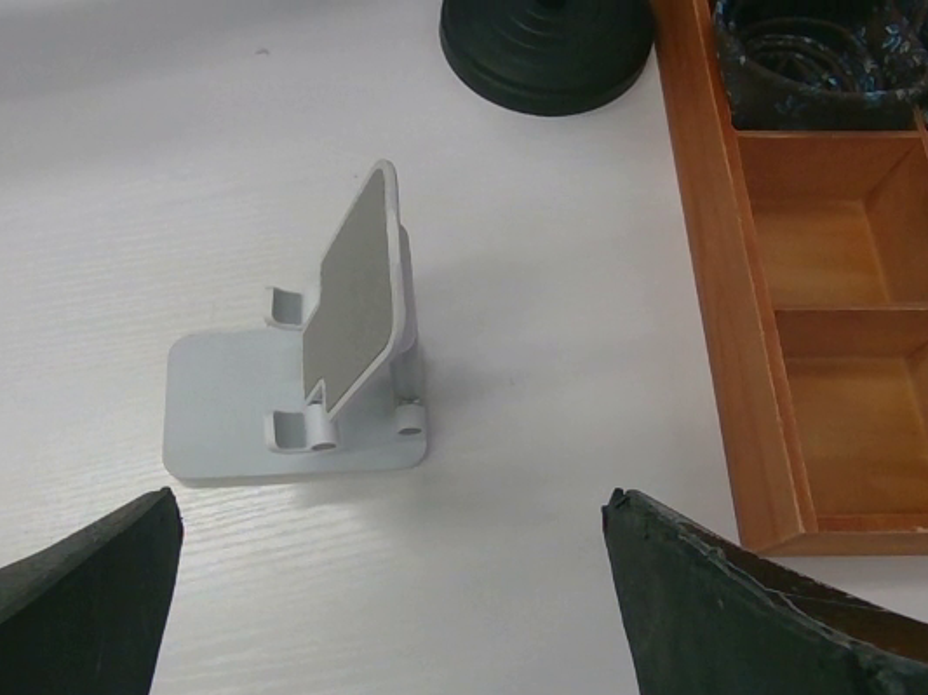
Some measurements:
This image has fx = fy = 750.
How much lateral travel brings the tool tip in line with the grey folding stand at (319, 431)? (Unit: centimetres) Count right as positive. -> -2.8
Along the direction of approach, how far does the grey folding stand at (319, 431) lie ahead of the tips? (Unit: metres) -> 0.091
